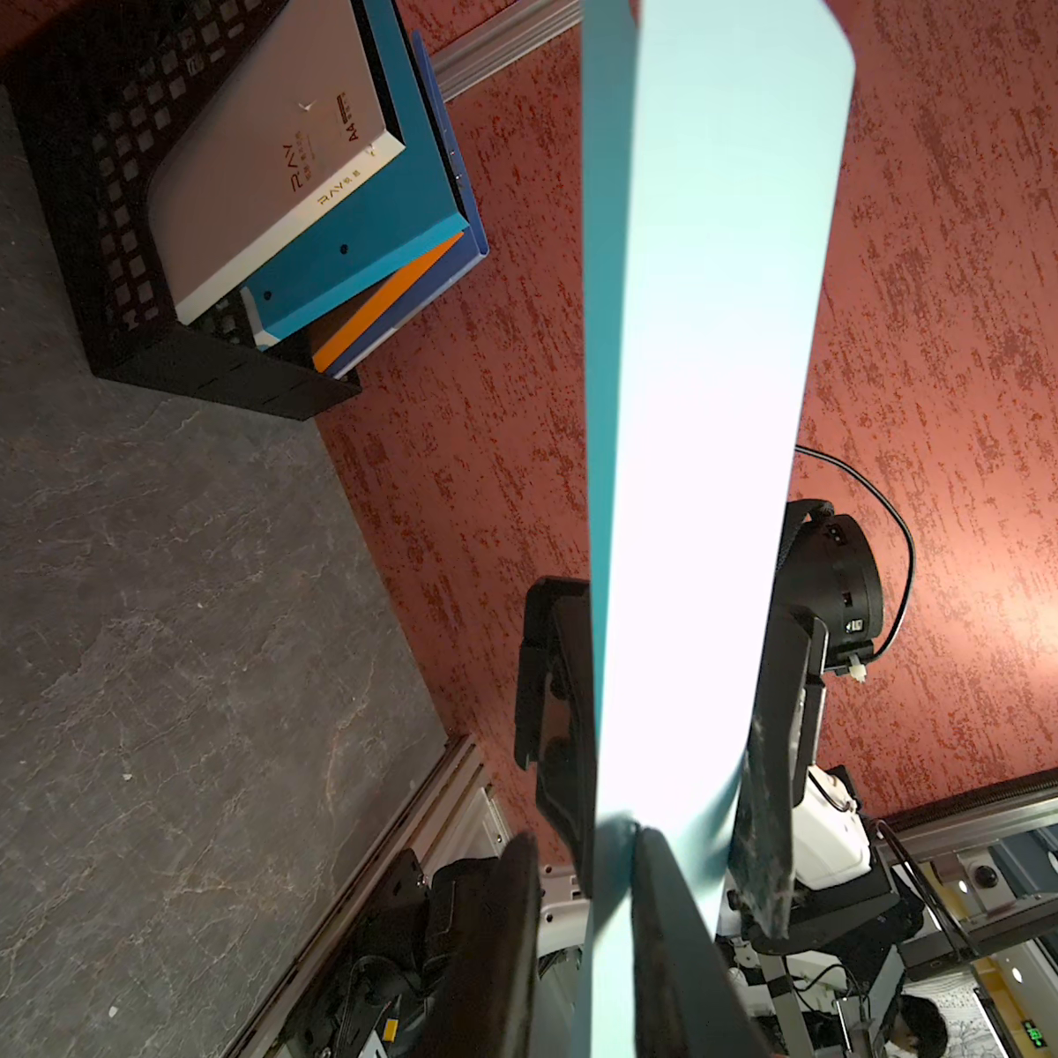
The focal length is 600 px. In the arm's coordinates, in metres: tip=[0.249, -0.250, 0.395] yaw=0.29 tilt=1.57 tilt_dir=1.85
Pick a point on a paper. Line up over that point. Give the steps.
Paper: pixel (699, 367)
Going straight down, the gripper lands at: (586, 862)
Gap right in the picture ≈ -0.059 m, ignoring height (the point only appears right of the landing spot because of the viewpoint)
Gap up in the picture ≈ 0.007 m
Picture right, in the arm's axes = (cos(yaw), sin(yaw)) = (cos(0.29), sin(0.29)) = (0.958, 0.286)
Picture up, in the arm's axes = (-sin(yaw), cos(yaw)) = (-0.286, 0.958)
Move = gap right × picture right + gap up × picture up = -0.059 × (0.958, 0.286) + 0.007 × (-0.286, 0.958) = (-0.059, -0.010) m
Target = tip + move = (0.249, -0.250) + (-0.059, -0.010) = (0.190, -0.260) m
Distance to move = √((-0.059)² + (-0.010)²) = 0.060 m
Lined up before moving (within 0.02 m)? 0.060 ≥ 0.02, so no
